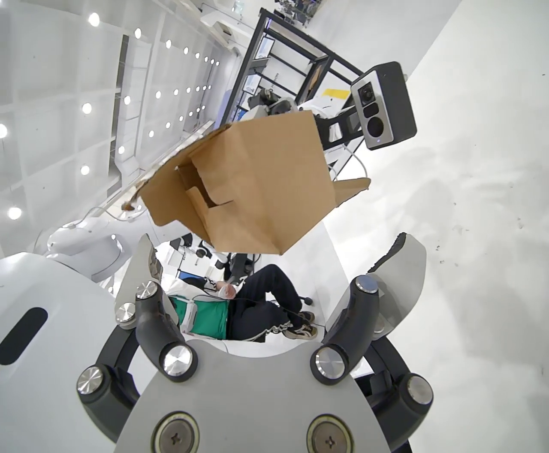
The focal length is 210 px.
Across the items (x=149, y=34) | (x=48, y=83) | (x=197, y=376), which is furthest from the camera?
(x=149, y=34)

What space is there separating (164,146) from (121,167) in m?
1.342

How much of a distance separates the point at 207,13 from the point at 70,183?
4.654 m

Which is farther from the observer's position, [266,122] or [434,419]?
[434,419]

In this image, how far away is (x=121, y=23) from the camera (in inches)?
121.55

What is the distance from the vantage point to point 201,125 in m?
5.924

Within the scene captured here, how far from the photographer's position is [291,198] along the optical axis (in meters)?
0.133

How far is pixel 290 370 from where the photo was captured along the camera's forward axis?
5.8 cm

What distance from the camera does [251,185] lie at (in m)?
0.117

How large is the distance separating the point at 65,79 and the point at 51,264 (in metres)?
4.062

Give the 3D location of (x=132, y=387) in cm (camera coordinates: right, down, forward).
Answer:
(-4.4, 5.5, 6.8)

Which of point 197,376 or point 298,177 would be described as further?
point 298,177

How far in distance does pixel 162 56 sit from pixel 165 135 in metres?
1.818

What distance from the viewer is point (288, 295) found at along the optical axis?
1.297 m

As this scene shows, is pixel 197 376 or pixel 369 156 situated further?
pixel 369 156

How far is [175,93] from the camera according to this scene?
16.476 ft

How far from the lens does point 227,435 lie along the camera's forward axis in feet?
0.154

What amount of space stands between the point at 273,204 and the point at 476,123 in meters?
0.374

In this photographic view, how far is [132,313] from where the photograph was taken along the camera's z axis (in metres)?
0.079

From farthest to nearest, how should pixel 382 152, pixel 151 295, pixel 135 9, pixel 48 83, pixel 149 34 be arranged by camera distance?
pixel 149 34 → pixel 135 9 → pixel 48 83 → pixel 382 152 → pixel 151 295

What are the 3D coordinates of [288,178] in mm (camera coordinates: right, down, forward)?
(16, -29, 131)

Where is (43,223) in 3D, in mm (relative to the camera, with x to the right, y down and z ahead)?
(-3652, -31, 3318)

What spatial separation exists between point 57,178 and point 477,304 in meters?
4.779
